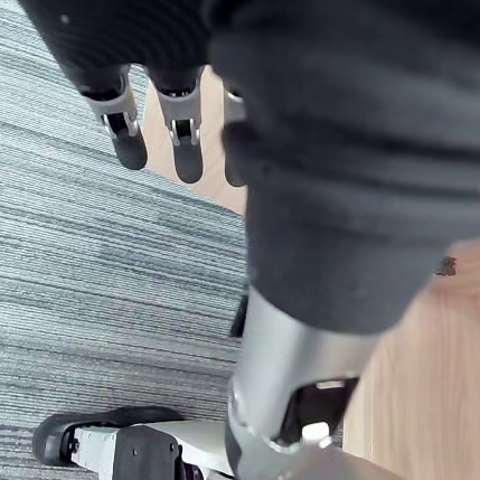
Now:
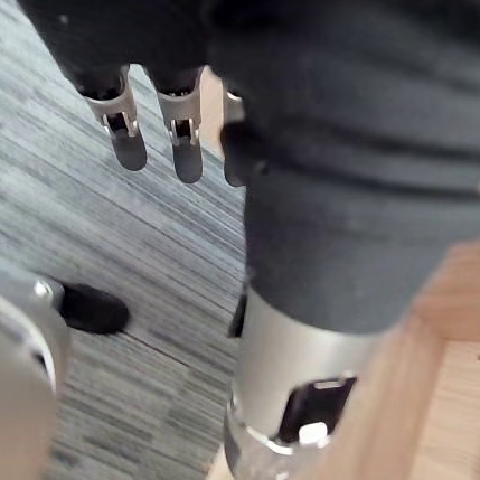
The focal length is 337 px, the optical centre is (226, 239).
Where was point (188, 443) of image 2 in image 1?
out of view
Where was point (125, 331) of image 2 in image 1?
hidden
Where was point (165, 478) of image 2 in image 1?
out of view
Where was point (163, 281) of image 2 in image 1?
[211, 369]
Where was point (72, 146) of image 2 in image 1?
[59, 258]
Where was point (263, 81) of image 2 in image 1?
on the gripper
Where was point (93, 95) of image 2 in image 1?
on the gripper
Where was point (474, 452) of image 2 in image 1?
out of view
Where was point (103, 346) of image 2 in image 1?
hidden
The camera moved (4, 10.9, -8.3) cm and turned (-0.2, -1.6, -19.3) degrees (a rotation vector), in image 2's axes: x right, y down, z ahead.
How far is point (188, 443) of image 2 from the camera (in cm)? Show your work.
In image 1: out of view, so can't triangulate
Estimated depth ≈ 58.3 cm
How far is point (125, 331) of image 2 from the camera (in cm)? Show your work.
In image 1: hidden, so can't triangulate
Estimated depth ≈ 57.5 cm
